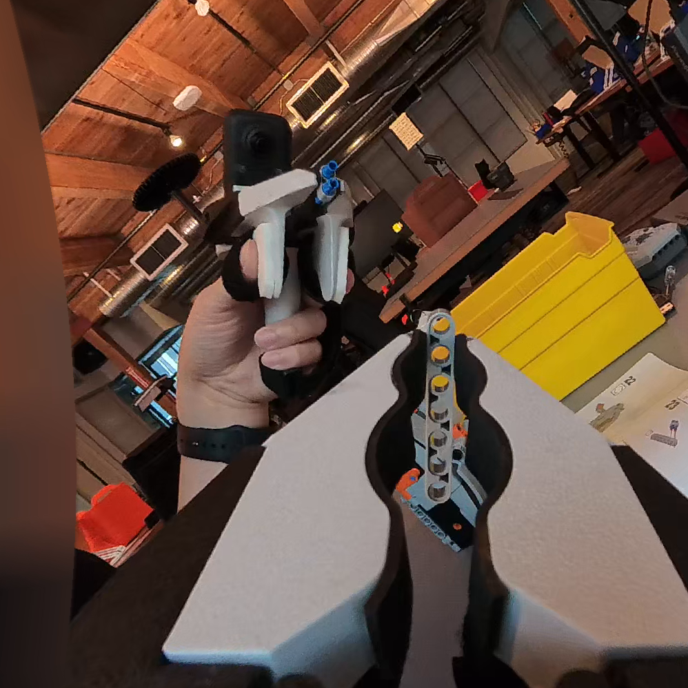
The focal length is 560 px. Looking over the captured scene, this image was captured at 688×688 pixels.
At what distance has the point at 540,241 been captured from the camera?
63.1 cm

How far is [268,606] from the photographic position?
6.9 centimetres

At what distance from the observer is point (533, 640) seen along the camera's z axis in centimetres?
6.3

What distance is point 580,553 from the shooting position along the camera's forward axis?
68 mm

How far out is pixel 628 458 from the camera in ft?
0.27

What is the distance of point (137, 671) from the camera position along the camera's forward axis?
2.56 inches

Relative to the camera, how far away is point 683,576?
0.205 ft

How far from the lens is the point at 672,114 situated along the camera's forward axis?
3.63m

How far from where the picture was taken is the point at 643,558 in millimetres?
66
